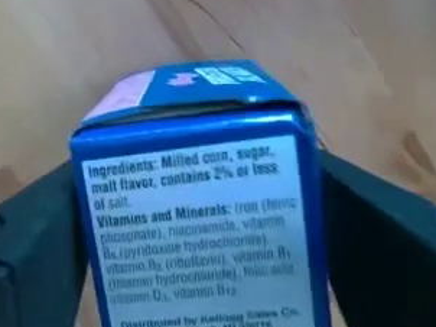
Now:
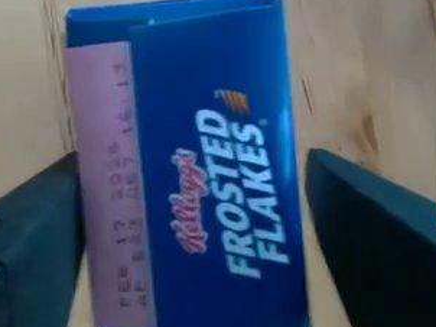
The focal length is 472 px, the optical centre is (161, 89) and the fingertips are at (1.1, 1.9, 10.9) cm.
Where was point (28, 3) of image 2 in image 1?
out of view
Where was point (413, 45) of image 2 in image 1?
out of view
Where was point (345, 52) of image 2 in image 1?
[349, 63]
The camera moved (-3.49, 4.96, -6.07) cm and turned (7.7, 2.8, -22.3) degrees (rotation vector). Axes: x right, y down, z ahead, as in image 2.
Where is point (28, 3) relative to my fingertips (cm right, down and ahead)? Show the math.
Same point in image 1: out of view, so can't triangulate
Estimated depth ≈ 21.4 cm
Right of the camera = (x - centre x) × depth / focal length = (28 - 161) × 21.4 / 472 = -6.0 cm
Down from the camera = (y - centre y) × depth / focal length = (3 - 89) × 21.4 / 472 = -3.9 cm
Offset = (right, down, depth) - fingertips = (-6.0, -3.9, 21.4) - (1.1, 1.9, 10.9) = (-7.1, -5.8, 10.5) cm
Between the fingers? no
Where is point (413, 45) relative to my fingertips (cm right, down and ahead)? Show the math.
Same point in image 1: out of view, so can't triangulate
Estimated depth ≈ 20.6 cm
Right of the camera = (x - centre x) × depth / focal length = (413 - 161) × 20.6 / 472 = 11.0 cm
Down from the camera = (y - centre y) × depth / focal length = (45 - 89) × 20.6 / 472 = -1.9 cm
Offset = (right, down, depth) - fingertips = (11.0, -1.9, 20.6) - (1.1, 1.9, 10.9) = (9.9, -3.8, 9.7) cm
Between the fingers? no
